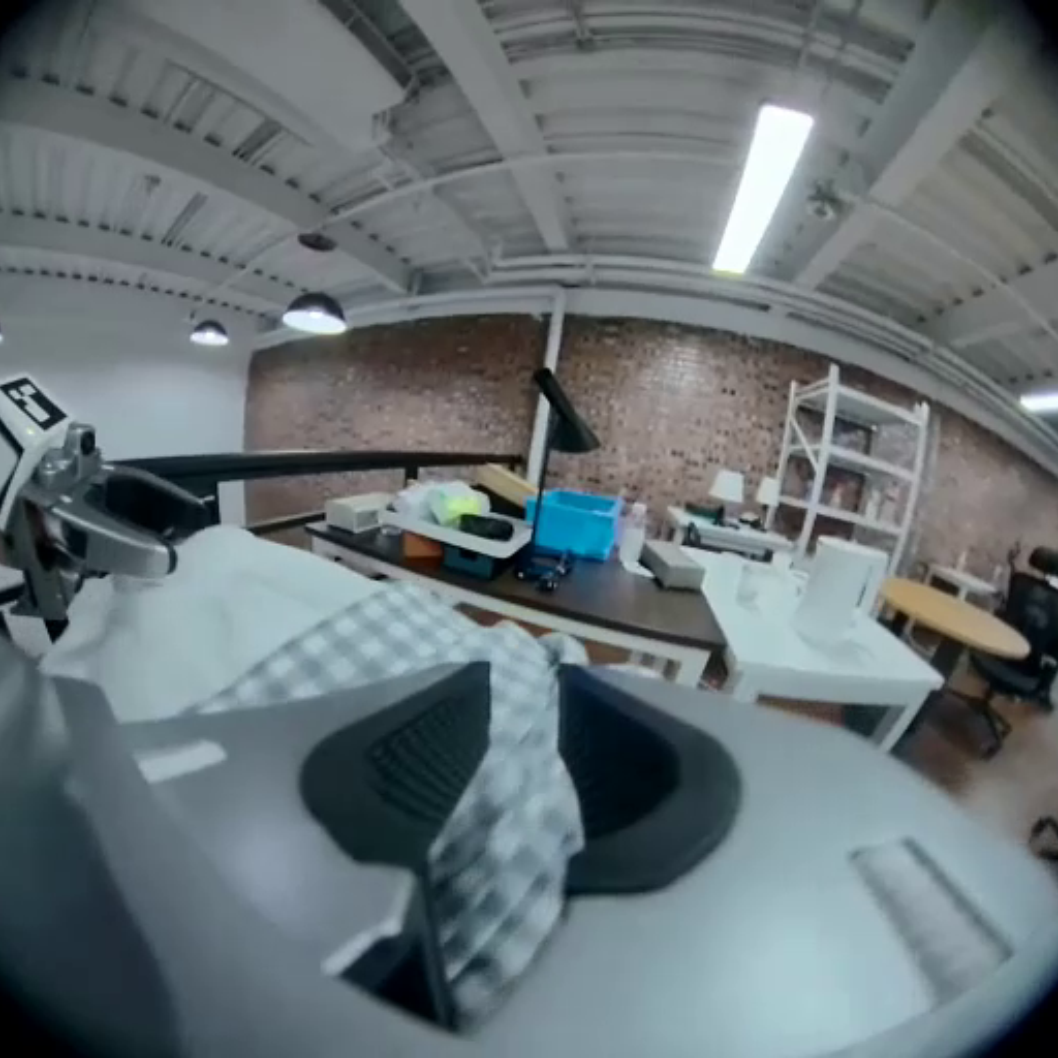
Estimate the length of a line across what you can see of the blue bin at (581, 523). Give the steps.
Actual size ≈ 24.1 cm
Opposite edges: (542, 518), (617, 530)
Size in the image = √((617 - 542)² + (530 - 518)²) = 76 px
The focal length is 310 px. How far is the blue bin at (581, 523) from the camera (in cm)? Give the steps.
Depth = focal length · actual size / size in the image = 310 · 24.1 / 76 = 98.3 cm
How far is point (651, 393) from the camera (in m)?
2.501
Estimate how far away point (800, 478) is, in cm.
212.5
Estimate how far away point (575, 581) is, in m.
0.788
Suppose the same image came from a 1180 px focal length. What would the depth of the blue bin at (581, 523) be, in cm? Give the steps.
Depth = focal length · actual size / size in the image = 1180 · 24.1 / 76 = 374.2 cm
